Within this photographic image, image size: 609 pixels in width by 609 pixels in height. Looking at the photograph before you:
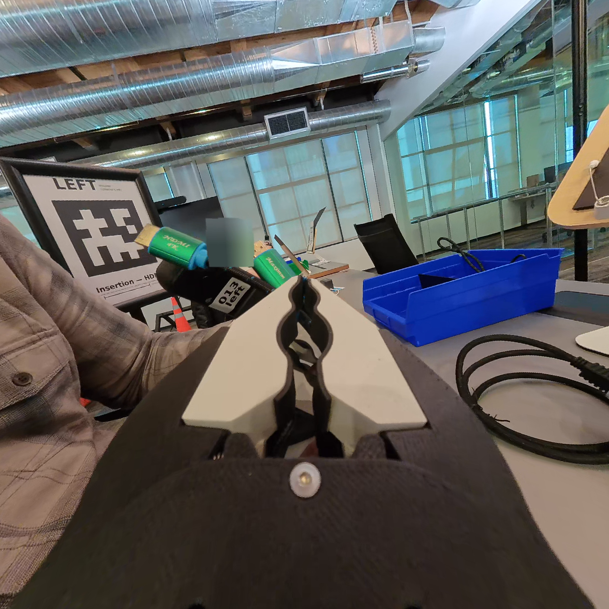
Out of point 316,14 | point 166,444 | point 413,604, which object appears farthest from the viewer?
point 316,14

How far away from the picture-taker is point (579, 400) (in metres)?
0.258

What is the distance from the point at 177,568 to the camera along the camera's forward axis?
0.129ft

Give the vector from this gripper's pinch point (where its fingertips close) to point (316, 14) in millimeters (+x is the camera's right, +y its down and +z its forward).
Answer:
(108, -2572, 2124)

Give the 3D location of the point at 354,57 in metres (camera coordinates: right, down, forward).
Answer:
(0.569, -2.800, 2.893)

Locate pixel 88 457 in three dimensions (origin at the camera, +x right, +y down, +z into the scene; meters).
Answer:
(-0.204, 0.144, 0.241)

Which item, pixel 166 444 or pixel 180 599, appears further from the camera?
pixel 166 444

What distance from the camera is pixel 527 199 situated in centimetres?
484.7

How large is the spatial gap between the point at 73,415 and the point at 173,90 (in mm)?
3530

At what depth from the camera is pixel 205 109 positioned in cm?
364.9

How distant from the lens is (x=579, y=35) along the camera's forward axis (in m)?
1.182

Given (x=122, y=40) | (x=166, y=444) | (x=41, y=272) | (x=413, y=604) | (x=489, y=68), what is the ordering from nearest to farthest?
(x=413, y=604), (x=166, y=444), (x=41, y=272), (x=122, y=40), (x=489, y=68)

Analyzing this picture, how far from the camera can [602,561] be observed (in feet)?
0.490

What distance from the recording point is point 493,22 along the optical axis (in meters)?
2.526

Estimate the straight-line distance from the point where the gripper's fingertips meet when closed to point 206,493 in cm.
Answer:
11.8

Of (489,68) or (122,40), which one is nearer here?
(122,40)

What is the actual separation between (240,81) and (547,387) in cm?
364.3

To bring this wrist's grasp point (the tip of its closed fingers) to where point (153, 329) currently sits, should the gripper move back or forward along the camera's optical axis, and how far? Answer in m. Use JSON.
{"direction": "forward", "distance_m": 3.923}

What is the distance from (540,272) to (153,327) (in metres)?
4.575

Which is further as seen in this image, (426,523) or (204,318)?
(204,318)

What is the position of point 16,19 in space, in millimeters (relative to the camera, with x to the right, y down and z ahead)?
(-1999, -1982, 1777)

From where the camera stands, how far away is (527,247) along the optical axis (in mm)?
3845

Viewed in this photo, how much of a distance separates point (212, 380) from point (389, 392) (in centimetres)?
5.1

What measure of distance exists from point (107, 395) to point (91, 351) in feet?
0.250

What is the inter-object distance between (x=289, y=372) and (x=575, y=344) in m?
0.455

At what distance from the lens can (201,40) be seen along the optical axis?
221.3cm

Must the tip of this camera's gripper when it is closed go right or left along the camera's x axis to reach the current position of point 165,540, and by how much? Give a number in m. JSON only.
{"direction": "left", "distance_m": 0.023}
